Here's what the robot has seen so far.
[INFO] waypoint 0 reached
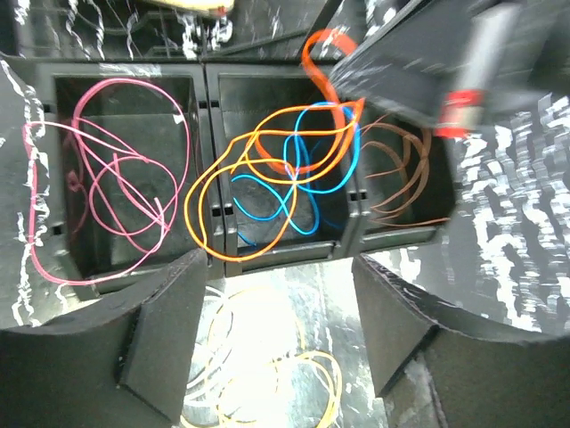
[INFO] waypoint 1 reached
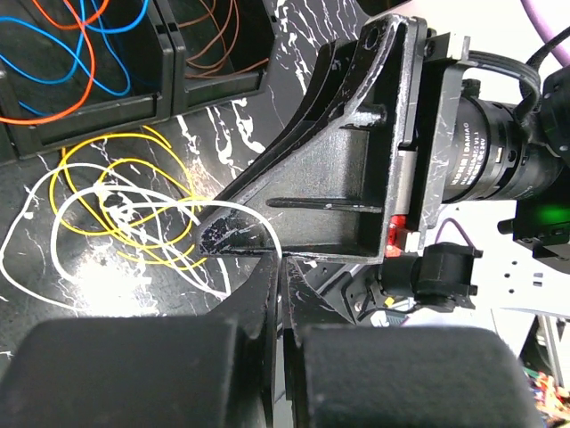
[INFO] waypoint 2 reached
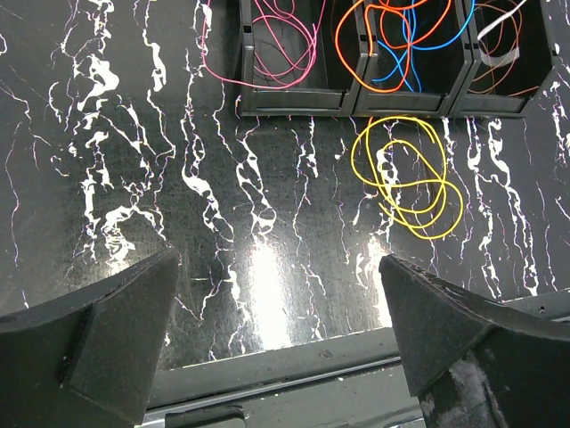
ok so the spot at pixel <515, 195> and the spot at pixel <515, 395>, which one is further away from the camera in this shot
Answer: spot at pixel <515, 195>
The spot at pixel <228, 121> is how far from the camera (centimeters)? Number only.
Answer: 36.6
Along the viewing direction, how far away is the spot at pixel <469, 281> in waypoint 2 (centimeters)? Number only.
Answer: 42.0
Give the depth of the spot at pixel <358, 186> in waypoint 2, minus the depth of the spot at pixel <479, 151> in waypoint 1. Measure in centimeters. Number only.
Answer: 23.4
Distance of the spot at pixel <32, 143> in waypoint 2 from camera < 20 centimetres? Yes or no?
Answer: No
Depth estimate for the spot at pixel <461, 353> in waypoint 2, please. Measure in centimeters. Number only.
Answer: 8.7
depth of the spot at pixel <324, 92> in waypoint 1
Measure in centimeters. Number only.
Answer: 16.5
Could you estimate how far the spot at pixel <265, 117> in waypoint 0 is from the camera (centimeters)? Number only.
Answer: 37.4
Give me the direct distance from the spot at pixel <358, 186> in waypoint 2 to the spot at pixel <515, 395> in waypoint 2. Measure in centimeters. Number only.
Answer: 33.8
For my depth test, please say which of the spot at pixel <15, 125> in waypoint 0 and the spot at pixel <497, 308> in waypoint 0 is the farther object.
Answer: spot at pixel <497, 308> in waypoint 0
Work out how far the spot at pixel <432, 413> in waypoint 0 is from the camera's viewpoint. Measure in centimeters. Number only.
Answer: 7.7
